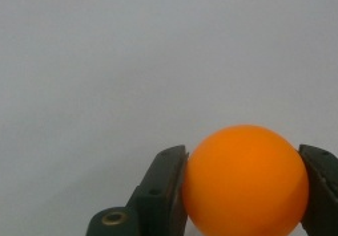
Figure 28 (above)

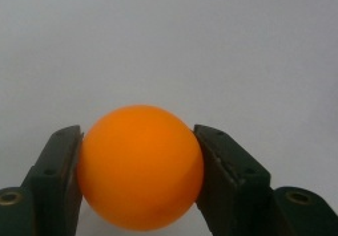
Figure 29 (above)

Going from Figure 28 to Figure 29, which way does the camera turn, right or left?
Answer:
Right
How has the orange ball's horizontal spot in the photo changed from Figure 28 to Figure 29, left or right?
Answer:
Left
